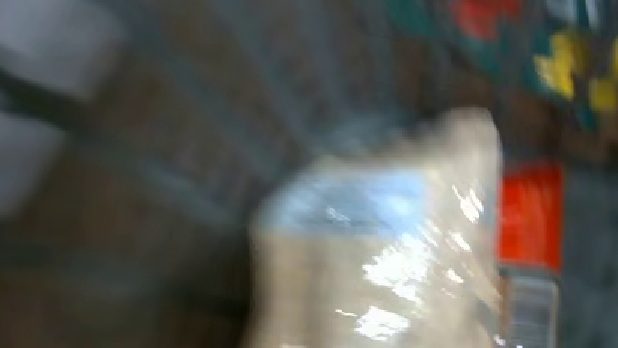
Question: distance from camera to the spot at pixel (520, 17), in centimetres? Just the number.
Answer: 19.6

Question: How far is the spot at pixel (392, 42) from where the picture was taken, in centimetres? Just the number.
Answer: 23.9

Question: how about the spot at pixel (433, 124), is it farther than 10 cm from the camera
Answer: yes

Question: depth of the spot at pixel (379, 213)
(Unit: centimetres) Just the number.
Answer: 22.9

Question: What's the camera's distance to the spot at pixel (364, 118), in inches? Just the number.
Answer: 11.3

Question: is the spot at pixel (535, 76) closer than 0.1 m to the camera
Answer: no

